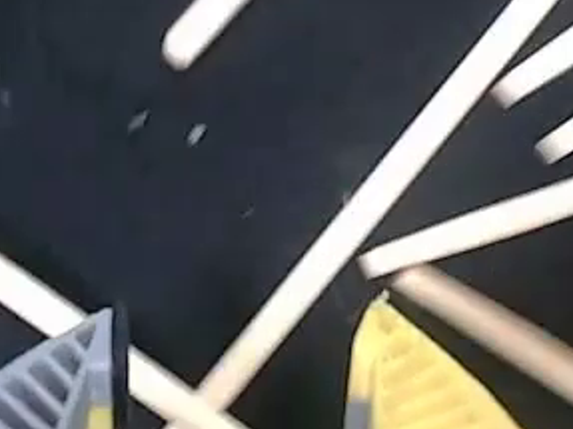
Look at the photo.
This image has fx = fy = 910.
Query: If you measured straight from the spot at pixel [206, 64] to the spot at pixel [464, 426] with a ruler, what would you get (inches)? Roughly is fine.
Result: 3 in
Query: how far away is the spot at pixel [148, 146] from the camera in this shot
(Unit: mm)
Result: 152 mm
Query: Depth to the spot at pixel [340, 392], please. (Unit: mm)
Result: 166 mm
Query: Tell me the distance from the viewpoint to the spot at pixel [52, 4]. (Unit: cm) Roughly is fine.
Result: 15 cm
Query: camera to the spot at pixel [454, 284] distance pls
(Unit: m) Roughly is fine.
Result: 0.17 m
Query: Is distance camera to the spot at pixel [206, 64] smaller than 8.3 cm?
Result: No
